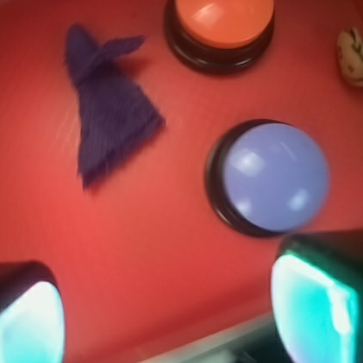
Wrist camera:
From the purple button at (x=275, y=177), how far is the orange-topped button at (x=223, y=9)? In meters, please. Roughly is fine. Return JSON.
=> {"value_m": 0.12}
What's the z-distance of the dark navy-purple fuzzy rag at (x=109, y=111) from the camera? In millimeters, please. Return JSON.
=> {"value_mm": 205}
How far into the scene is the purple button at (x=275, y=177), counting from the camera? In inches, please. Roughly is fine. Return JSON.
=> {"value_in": 7}
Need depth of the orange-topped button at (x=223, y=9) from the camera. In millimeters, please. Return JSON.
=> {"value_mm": 189}
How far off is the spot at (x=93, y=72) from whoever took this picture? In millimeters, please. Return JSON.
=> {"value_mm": 210}
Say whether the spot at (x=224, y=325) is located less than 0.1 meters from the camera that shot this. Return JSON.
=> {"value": false}
